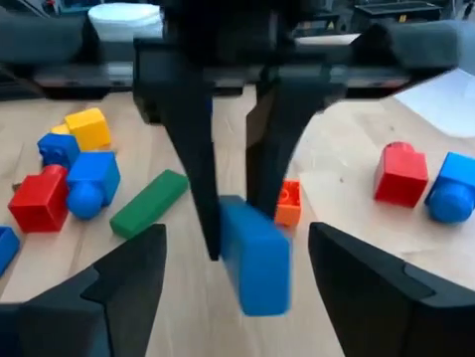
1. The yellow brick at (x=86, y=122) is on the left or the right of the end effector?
left
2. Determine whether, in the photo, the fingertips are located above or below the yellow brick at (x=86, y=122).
below
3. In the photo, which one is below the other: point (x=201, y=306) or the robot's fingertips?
point (x=201, y=306)
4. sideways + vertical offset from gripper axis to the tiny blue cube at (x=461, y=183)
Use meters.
right: 0.181m / down: 0.031m
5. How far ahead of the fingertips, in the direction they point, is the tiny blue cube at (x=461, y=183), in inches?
5.0in
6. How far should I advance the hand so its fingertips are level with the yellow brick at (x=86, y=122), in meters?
0.241m
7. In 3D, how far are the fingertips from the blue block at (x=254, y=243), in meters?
0.014m
